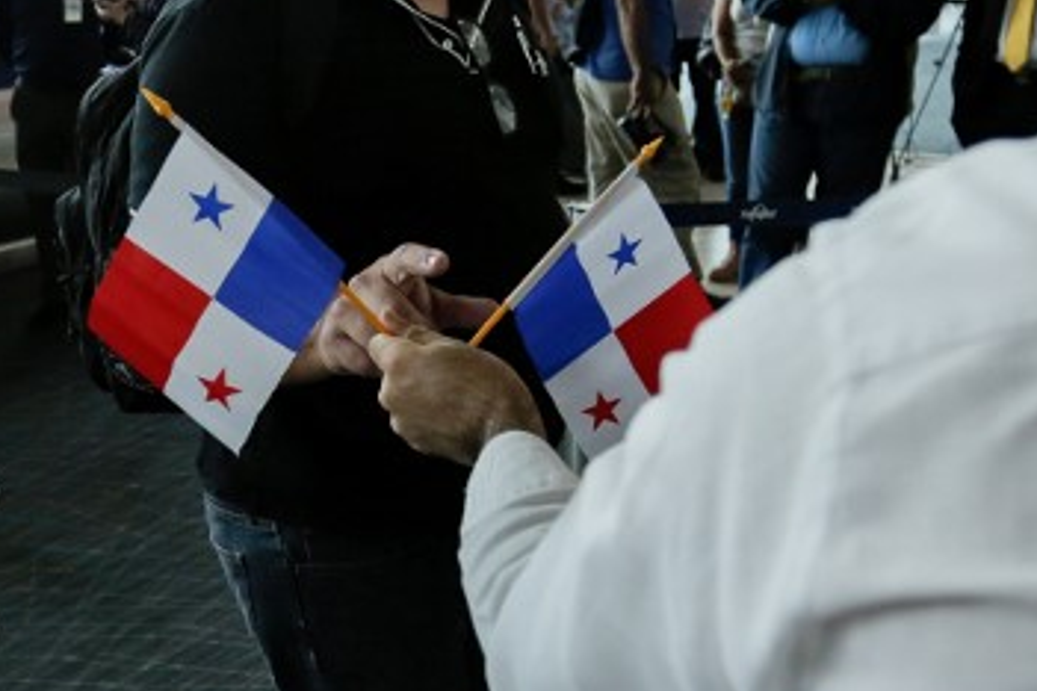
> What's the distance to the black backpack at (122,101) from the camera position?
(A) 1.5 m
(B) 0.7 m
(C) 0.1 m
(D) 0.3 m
A
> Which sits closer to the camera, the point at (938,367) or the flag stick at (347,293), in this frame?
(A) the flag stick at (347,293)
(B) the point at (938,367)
B
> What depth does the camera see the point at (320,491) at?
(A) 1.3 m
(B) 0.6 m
A
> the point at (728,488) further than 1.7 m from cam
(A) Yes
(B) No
B
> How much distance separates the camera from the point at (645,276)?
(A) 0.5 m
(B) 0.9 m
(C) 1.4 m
C
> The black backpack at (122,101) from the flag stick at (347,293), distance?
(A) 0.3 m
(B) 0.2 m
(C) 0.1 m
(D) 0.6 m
A
